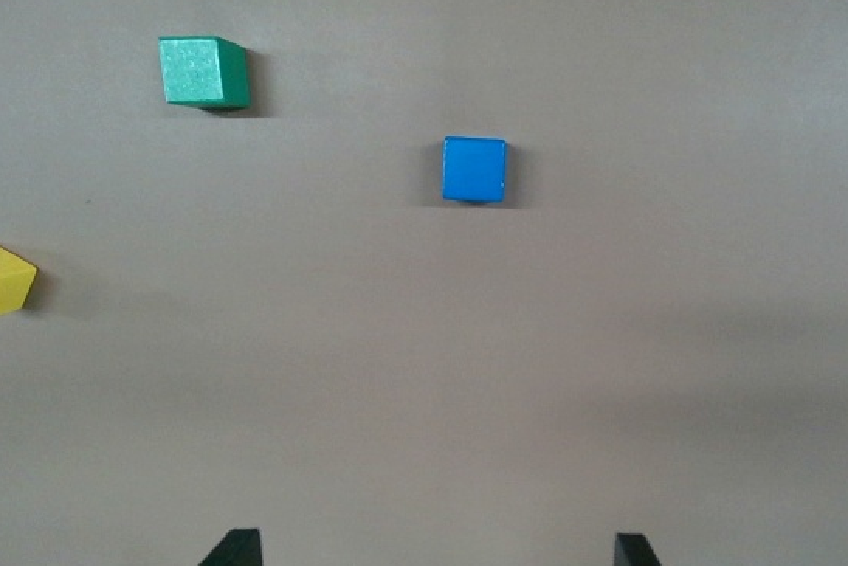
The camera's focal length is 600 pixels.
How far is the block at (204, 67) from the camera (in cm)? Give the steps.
Actual span: about 5.3 cm
Endpoints: (204, 36), (204, 107)
Span in pixels = 107 - 36 = 71 px
Distance from the camera = focal length * actual span / span in pixels = 600 * 5.3 / 71 = 44.8 cm
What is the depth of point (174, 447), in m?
0.614
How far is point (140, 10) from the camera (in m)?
0.503
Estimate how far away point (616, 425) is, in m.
0.588
